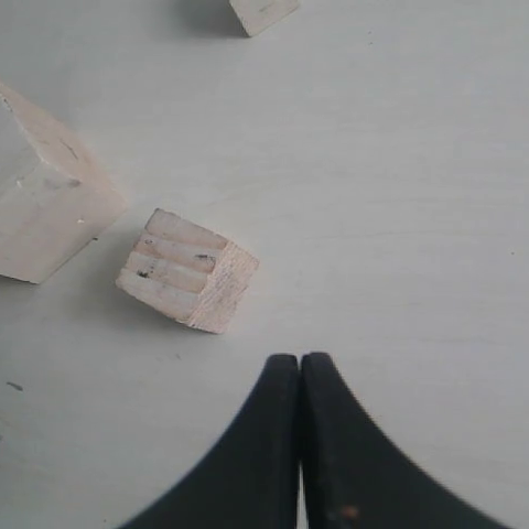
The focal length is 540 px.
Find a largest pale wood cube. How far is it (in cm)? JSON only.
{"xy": [28, 197], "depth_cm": 29.5}
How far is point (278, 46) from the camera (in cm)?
36.7
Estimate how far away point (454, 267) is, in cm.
29.4
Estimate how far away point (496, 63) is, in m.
0.318
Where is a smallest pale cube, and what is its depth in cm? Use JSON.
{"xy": [185, 270], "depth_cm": 28.5}
